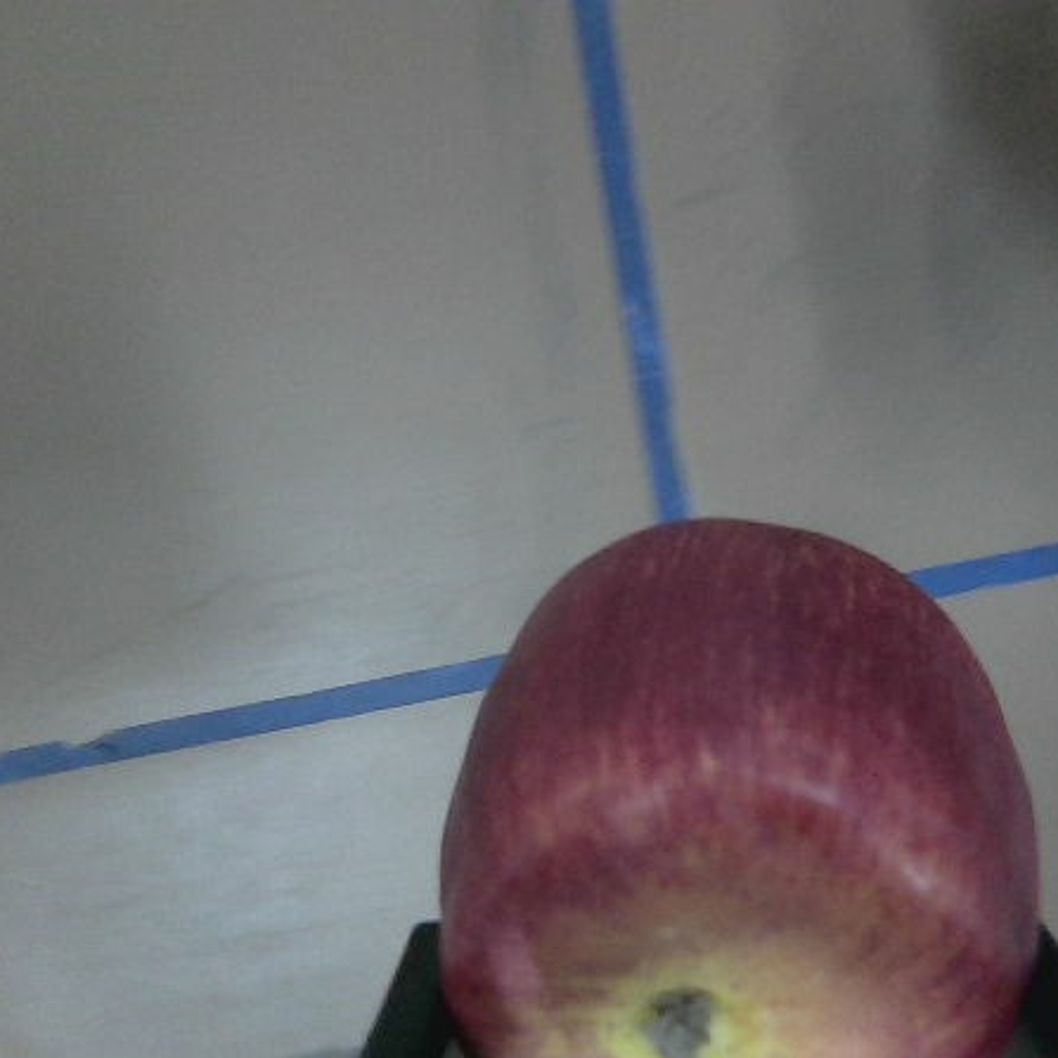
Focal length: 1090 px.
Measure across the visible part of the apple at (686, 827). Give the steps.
Physical span ≈ 7.7 cm
Edges: (446, 827), (1033, 827)
Apparent span = 1033 - 446 = 587 px
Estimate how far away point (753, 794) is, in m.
0.125
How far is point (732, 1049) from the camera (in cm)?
12.9
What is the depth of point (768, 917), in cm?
12.5
